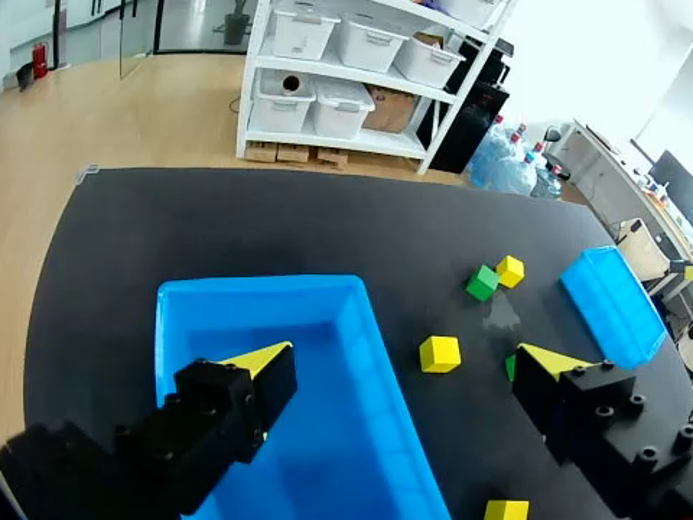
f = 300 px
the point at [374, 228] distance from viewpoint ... 39.8 centimetres
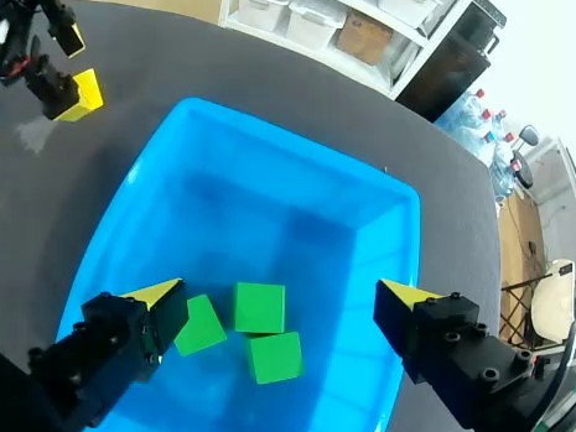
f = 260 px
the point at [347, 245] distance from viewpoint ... 21.3 centimetres
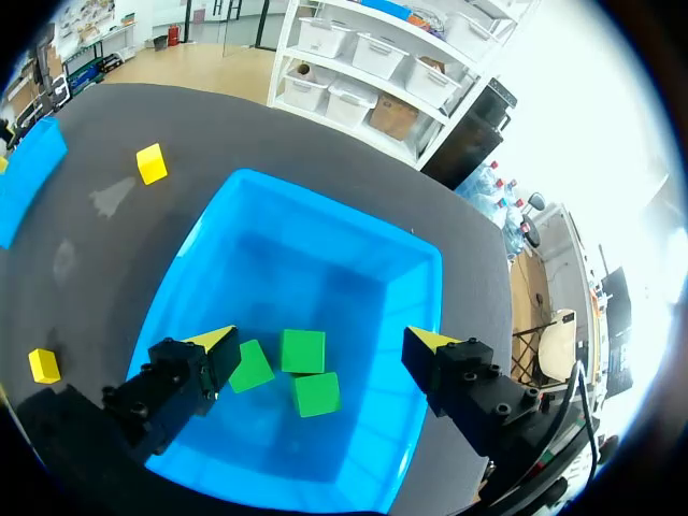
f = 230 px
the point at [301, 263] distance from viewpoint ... 20.3 centimetres
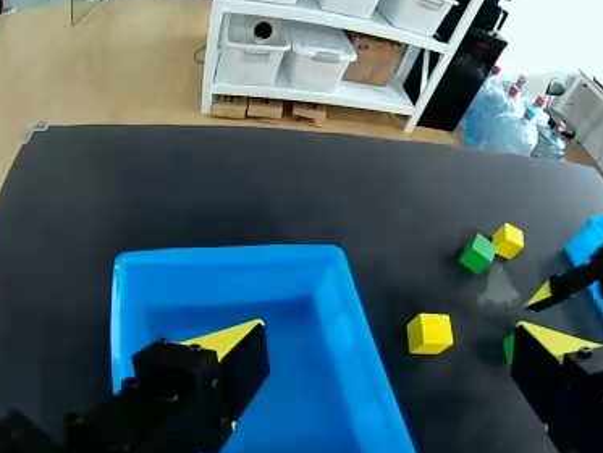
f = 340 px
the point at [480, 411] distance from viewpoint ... 25.4 centimetres
